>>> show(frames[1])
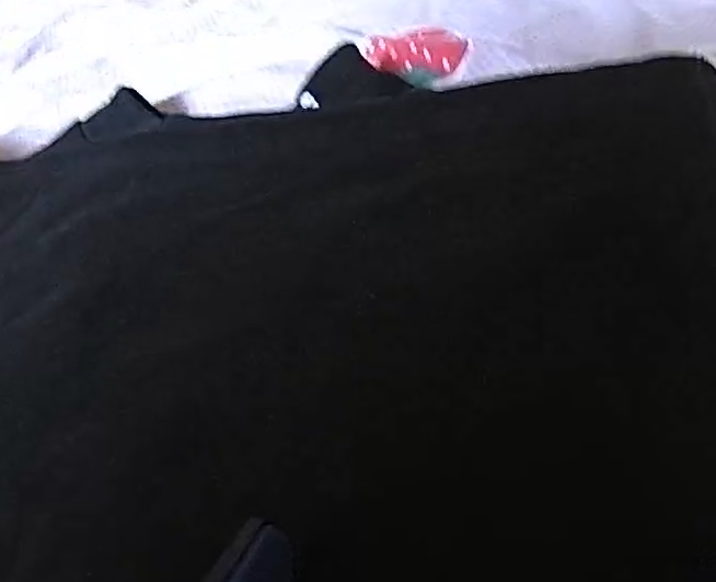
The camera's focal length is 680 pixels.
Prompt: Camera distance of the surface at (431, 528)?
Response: Approx. 12.4 centimeters.

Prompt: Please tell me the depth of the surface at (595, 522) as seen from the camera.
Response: Approx. 11.4 centimeters.

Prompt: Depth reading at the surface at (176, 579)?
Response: Approx. 13.5 centimeters.

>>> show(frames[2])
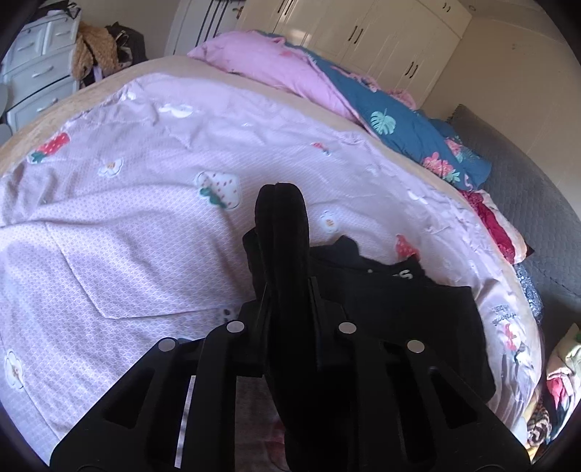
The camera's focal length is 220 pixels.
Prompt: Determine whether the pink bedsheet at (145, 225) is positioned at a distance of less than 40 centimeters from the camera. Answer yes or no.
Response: Yes.

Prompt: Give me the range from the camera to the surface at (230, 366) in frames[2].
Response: Approx. 6.0 centimeters.

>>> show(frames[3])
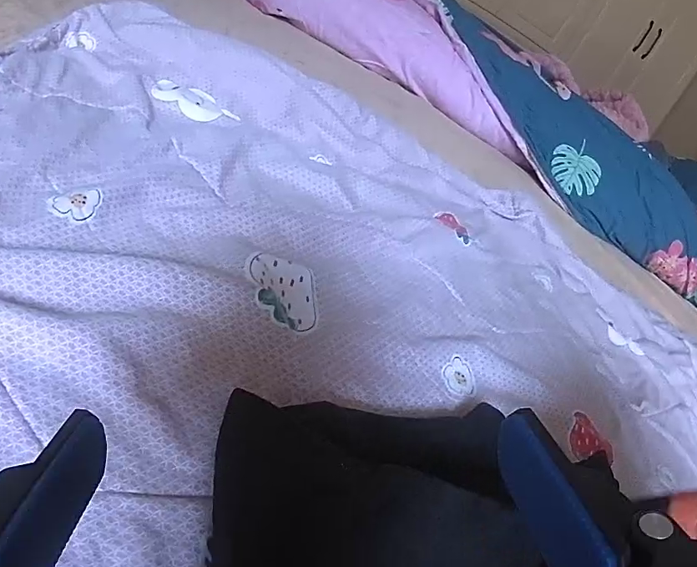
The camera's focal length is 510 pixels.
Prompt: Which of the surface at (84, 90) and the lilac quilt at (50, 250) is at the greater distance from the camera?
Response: The surface at (84, 90).

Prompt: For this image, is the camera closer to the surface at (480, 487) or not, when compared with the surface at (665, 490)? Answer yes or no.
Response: Yes.

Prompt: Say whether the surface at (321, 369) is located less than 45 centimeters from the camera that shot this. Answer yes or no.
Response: Yes.

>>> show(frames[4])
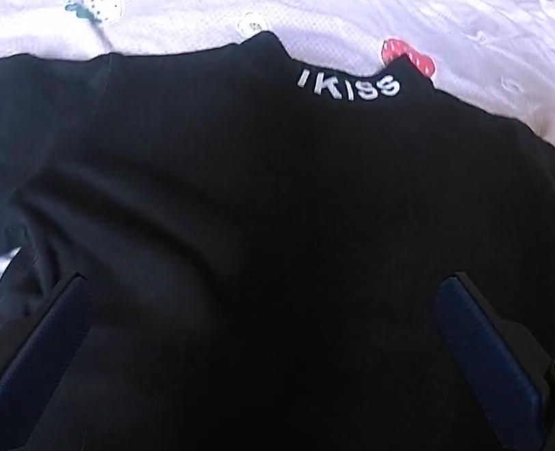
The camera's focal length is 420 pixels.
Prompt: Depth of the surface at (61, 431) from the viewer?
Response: Approx. 15.0 centimeters.

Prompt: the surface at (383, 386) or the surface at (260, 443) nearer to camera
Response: The surface at (260, 443).

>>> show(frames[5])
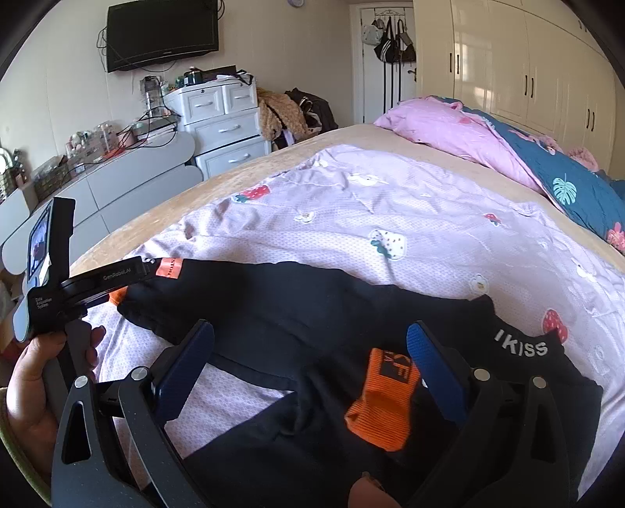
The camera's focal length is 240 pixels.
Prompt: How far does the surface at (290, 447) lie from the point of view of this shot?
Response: Approx. 14.3 centimeters.

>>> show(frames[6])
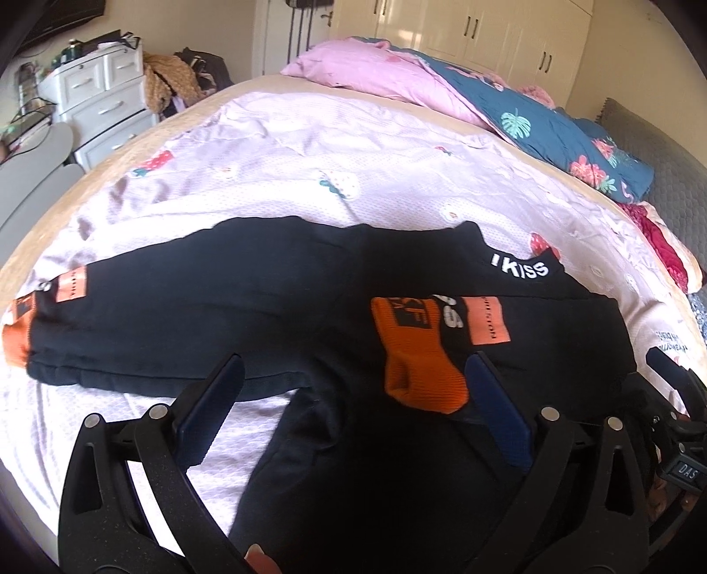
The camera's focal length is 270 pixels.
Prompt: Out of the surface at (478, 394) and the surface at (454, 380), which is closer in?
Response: The surface at (478, 394).

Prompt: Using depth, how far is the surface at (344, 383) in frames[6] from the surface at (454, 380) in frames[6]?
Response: Approx. 6.9 centimeters.

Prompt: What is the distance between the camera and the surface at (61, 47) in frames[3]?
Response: Approx. 41.3 centimeters.

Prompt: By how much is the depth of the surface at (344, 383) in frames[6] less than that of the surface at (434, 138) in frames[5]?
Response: 70.9 centimeters.

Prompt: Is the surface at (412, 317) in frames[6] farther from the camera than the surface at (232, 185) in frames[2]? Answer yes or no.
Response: No.

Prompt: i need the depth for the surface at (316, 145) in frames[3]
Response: Approx. 50.3 centimeters.

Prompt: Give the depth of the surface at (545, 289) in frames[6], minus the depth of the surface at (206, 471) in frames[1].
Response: 10.6 centimeters.

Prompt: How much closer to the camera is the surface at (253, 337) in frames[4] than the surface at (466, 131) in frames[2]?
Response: 114.9 centimeters.

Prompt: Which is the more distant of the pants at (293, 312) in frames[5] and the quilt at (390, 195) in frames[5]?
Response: The quilt.

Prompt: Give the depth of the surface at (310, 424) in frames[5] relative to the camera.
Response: Approx. 15.9 centimeters.

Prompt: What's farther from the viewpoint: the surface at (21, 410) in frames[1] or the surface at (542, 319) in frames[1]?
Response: The surface at (21, 410) in frames[1].

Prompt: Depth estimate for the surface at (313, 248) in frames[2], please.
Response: Approx. 23.8 centimeters.

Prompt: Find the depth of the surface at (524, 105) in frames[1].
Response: Approx. 21.6 centimeters.

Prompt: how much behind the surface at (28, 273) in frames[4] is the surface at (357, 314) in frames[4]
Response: Approx. 3.4 centimeters.

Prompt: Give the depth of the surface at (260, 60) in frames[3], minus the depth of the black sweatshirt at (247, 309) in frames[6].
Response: 33.1 centimeters.

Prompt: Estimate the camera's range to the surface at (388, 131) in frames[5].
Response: Approx. 109.3 centimeters.

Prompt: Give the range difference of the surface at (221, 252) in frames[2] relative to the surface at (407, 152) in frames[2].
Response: Approx. -66.1 centimeters.

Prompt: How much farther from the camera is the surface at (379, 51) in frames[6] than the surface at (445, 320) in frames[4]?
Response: 71.6 centimeters.

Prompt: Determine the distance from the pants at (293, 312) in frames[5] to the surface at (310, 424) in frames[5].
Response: Approx. 11.3 centimeters.

